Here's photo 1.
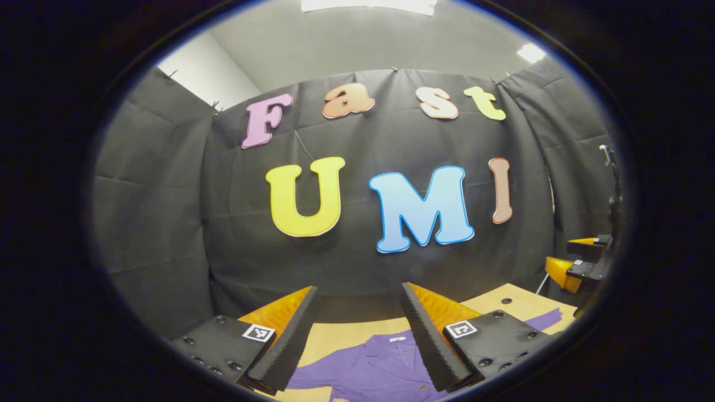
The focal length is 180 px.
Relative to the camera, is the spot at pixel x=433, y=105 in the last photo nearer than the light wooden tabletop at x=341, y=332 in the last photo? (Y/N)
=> N
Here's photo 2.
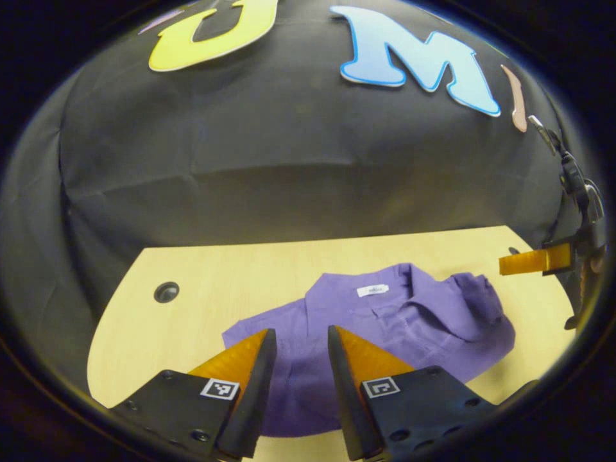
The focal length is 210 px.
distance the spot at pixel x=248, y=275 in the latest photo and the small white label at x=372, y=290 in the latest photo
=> 0.231 m
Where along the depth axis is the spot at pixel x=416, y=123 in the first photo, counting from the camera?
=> 0.723 m
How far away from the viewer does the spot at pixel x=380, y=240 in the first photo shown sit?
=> 0.704 m
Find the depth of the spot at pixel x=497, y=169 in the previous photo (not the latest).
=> 0.657 m
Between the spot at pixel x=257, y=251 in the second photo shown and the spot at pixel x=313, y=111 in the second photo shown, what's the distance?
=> 0.349 m
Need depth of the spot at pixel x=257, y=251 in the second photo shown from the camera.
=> 0.441 m
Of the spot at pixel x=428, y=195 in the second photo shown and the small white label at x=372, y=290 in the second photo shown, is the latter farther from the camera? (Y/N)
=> N
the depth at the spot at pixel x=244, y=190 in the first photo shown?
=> 0.793 m
